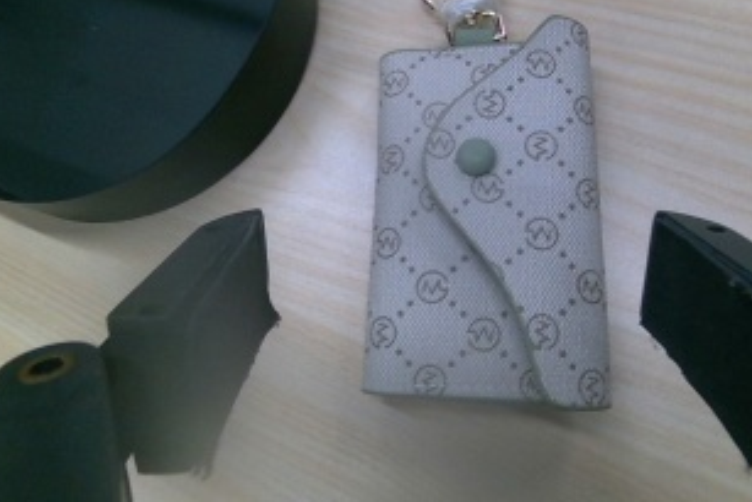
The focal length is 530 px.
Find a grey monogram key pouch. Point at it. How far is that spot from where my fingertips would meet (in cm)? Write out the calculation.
Where the fingertips would meet: pixel (450, 238), depth: about 11.2 cm
Grey monogram key pouch: pixel (486, 324), depth: about 13.8 cm
Forward = object depth - fingertip depth = 13.8 - 11.2 = 2.6 cm
Right of the fingertips: about 1.1 cm
Down from the fingertips: about 2.4 cm
Distance = sqrt(forward^2 + right^2 + down^2) = sqrt(2.6^2 + 1.1^2 + 2.4^2) = 3.7 cm
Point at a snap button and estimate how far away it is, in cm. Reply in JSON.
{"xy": [476, 155], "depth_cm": 14.1}
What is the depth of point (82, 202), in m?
0.164
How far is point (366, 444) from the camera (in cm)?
15.6
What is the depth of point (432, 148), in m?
0.144
